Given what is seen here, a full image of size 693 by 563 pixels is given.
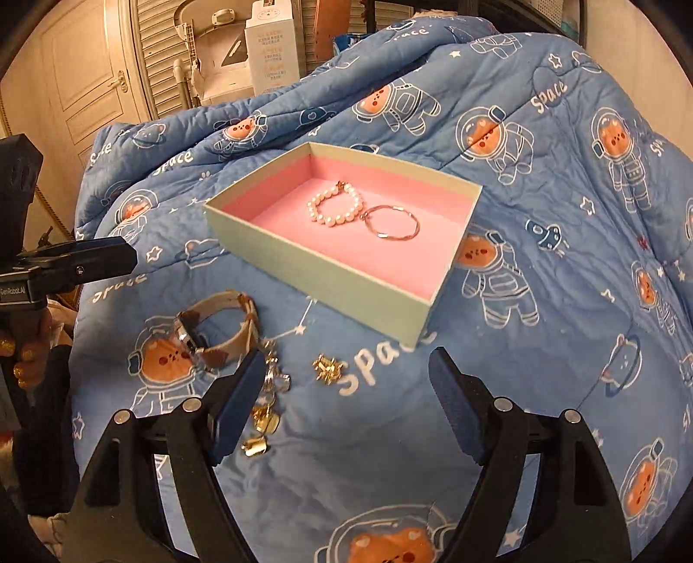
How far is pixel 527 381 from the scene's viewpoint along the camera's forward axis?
0.14m

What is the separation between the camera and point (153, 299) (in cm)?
19.1

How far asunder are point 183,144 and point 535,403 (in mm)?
508

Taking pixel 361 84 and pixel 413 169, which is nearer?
pixel 413 169

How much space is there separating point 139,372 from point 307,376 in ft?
0.44

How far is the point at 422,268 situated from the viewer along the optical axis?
0.21 metres

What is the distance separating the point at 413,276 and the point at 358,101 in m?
0.30

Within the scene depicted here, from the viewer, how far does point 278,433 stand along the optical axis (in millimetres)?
132

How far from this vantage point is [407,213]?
0.26 meters

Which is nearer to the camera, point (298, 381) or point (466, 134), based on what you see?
point (298, 381)

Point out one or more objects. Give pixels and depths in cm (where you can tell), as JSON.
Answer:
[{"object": "quilt", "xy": [542, 217], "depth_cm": 24.5}, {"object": "pearl bracelet", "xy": [334, 206]}, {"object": "watch", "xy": [217, 331], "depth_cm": 17.6}, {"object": "door", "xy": [87, 87]}, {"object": "thin rose-gold bangle", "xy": [392, 223]}]

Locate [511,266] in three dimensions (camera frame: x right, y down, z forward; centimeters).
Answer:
(14.8, -1.1, 20.4)

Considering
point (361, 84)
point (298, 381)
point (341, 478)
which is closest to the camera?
point (341, 478)

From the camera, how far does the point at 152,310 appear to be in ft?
0.60

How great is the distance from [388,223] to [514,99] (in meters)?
0.23

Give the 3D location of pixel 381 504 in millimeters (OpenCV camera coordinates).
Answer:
(19, 121, 104)

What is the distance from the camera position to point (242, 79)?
0.92m

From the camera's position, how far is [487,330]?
0.550 ft
